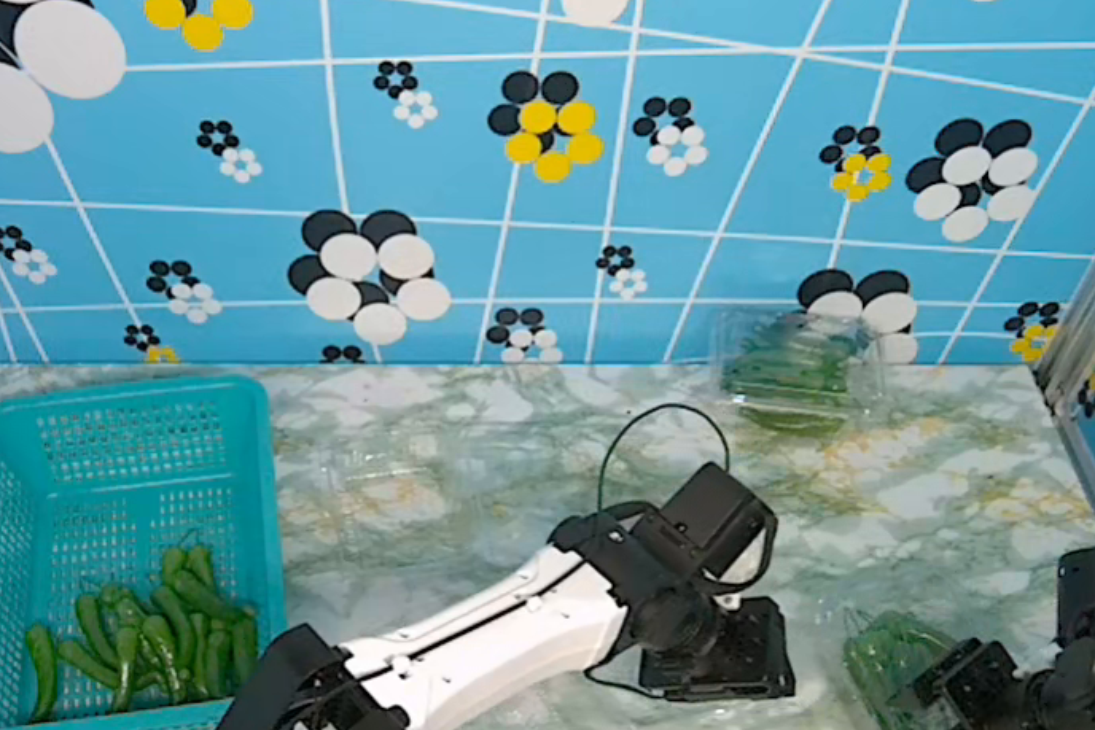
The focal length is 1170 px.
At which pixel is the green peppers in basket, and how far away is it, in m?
(120, 640), 0.968 m
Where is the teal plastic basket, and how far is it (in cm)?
(109, 524), 111.2 cm
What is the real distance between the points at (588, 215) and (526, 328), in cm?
15.1
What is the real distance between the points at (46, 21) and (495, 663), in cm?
68.1
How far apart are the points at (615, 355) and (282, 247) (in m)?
0.37
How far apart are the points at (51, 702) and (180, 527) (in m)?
0.21
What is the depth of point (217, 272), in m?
1.17
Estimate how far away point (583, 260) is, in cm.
116.8
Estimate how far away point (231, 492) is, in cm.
113.2
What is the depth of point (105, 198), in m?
1.11
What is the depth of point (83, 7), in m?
0.96
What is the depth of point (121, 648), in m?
0.97
